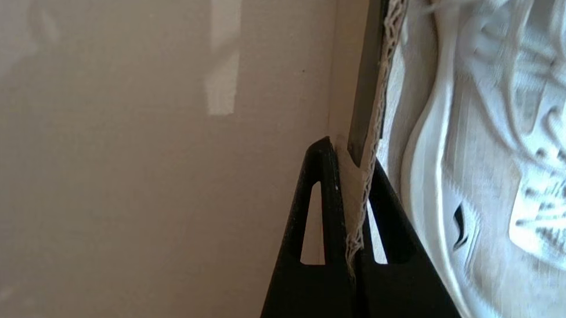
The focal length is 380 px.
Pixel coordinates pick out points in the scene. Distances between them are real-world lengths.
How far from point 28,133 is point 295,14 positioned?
0.16 metres

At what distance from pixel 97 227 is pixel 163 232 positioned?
0.04 metres

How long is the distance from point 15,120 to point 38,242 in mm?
70

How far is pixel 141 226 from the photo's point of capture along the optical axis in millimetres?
221

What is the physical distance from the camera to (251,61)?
8.23 inches

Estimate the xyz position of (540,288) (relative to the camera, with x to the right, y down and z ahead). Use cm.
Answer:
(13.2, 6.7, 18.0)

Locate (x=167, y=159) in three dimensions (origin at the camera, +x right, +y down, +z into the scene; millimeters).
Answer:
(-65, 0, 215)

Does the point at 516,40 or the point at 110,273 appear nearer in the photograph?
the point at 516,40

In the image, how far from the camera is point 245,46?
208 mm

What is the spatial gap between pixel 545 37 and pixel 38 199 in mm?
270

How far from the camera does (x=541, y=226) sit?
6.90 inches

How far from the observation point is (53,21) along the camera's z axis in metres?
0.20

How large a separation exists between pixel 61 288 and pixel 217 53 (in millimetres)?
165

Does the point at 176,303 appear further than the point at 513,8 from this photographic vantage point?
Yes

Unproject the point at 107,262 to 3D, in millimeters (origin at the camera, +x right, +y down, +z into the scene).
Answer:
(-103, 61, 223)

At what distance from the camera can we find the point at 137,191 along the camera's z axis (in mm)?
217

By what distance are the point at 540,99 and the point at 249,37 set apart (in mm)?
149

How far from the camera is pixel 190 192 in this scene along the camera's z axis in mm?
219

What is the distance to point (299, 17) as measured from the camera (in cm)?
20.6

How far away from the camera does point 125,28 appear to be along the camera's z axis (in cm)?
20.3

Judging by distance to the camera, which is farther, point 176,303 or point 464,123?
point 176,303
